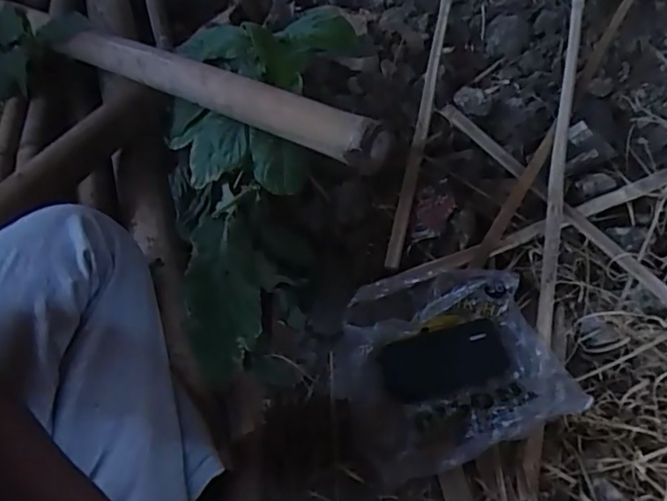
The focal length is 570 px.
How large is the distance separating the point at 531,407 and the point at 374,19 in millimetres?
832

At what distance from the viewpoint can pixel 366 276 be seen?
2.752 ft

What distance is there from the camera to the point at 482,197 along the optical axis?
3.084 feet

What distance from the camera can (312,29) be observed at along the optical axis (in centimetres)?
71.7

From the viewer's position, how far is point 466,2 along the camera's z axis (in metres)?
1.181

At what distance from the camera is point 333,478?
694 mm

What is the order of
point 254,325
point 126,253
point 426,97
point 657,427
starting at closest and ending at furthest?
1. point 126,253
2. point 254,325
3. point 657,427
4. point 426,97

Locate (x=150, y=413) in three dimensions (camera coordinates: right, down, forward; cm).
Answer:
(-16.7, 14.9, 52.5)

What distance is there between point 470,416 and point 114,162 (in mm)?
587

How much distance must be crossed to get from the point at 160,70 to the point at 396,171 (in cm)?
39.8

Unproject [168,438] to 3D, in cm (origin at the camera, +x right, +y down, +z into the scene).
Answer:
(-15.8, 18.0, 55.0)

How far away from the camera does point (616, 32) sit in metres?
1.134

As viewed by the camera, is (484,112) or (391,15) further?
(391,15)

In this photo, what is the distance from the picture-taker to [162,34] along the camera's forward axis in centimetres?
101.1

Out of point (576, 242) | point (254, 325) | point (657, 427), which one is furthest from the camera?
point (576, 242)

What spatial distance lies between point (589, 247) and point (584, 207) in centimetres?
7.5

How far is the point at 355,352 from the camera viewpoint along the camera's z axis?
772mm

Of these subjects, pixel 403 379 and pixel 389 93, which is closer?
pixel 403 379

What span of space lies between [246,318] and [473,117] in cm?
60.1

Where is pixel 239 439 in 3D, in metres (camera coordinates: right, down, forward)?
(-0.105, 0.212, 0.643)

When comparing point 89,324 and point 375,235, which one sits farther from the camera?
point 375,235

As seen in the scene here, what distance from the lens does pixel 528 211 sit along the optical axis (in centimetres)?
91.3

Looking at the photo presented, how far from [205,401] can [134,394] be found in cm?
13.1
